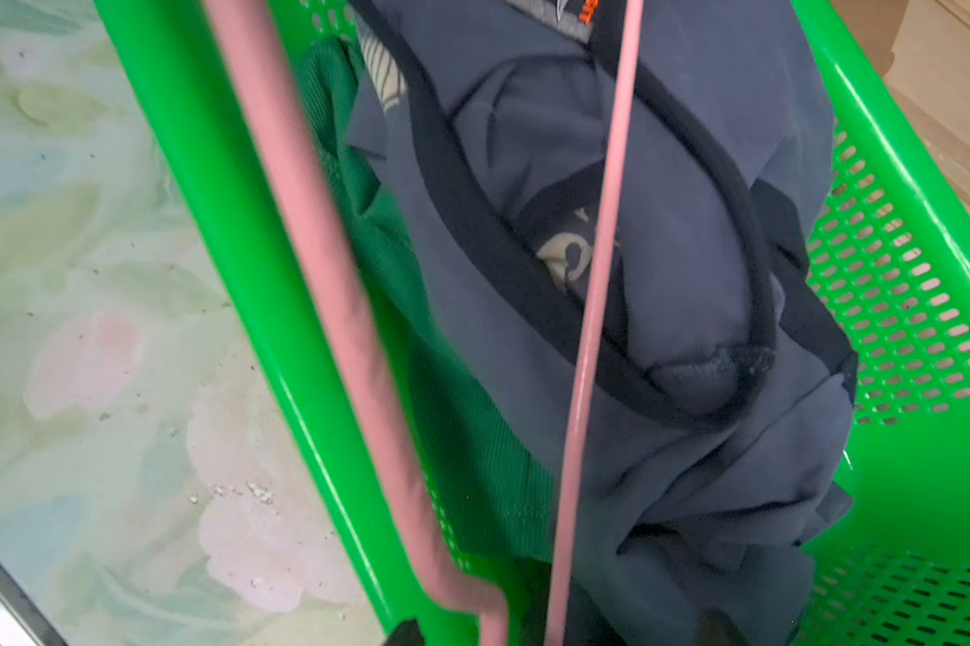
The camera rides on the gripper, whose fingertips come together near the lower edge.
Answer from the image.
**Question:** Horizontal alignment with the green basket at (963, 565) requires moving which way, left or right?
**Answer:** Right

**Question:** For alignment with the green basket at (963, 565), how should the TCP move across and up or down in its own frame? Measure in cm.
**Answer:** Right by 17.0 cm / down by 9.5 cm

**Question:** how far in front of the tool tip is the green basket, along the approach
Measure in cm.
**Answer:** 9.9 cm

